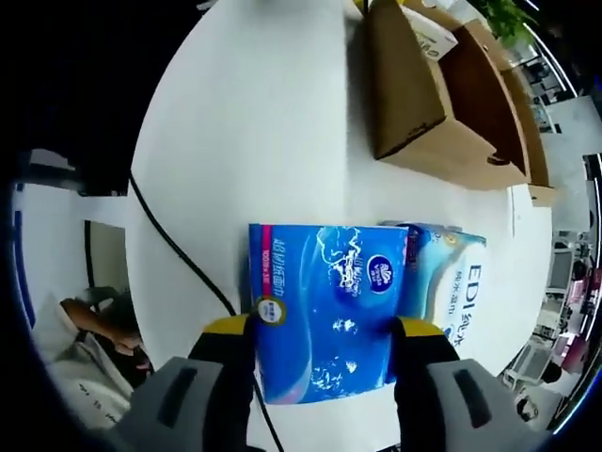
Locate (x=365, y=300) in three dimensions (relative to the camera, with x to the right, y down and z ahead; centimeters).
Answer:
(2.9, 4.0, 10.4)

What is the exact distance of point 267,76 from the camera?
0.150 meters

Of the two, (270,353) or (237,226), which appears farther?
(237,226)

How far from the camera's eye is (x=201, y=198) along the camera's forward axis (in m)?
0.144

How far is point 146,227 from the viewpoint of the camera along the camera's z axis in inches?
5.27

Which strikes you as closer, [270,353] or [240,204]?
[270,353]

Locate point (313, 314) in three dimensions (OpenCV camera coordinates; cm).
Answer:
(-0.1, 4.5, 9.8)

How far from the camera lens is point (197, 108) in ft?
0.455

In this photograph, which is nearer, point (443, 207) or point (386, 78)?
point (386, 78)

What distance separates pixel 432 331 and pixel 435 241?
0.066m

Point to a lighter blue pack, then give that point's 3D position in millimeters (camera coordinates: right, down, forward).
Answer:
[450,273], at (95, 31, 114)

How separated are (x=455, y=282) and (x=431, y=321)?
0.034m

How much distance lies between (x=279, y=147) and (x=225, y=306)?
143 millimetres

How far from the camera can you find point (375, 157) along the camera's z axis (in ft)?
0.558

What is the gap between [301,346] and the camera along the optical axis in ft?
0.321

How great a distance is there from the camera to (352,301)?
102 millimetres

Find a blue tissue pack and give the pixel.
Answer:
(325, 310)

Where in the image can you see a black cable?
[179, 250]

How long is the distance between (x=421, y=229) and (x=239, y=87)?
0.204 metres

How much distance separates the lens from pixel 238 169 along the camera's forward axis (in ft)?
0.490
